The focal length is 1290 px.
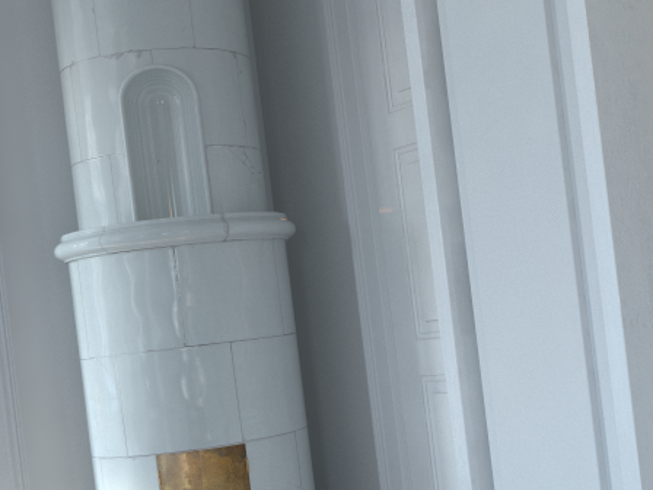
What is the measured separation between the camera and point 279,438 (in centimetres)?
412

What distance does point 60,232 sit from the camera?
4.49 m

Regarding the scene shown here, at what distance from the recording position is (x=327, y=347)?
4641mm

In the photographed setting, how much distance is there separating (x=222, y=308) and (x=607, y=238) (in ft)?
8.42

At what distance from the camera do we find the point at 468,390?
74.1 inches

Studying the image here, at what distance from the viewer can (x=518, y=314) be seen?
5.79 feet

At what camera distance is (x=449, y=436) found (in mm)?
3942

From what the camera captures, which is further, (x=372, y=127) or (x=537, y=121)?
(x=372, y=127)

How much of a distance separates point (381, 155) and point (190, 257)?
685 millimetres

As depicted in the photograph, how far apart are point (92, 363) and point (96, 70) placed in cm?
92

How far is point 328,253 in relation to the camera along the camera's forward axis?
459 centimetres

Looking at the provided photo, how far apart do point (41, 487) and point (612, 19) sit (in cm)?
322

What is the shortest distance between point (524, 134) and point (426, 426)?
2.43 meters

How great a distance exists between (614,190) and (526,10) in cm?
28

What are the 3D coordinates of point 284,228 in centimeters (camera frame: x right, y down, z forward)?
(-13, -5, 423)

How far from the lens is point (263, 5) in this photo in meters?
4.86

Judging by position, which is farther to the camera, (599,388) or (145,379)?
(145,379)

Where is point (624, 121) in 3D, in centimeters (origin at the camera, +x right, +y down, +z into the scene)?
(37, -16, 161)

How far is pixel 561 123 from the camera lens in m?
1.67

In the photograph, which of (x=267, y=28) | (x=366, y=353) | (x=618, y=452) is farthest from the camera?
(x=267, y=28)

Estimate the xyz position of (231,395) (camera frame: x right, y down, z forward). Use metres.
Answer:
(-0.29, 0.47, 4.04)

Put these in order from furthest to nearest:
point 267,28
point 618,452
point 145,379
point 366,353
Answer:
1. point 267,28
2. point 366,353
3. point 145,379
4. point 618,452

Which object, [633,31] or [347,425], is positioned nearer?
[633,31]
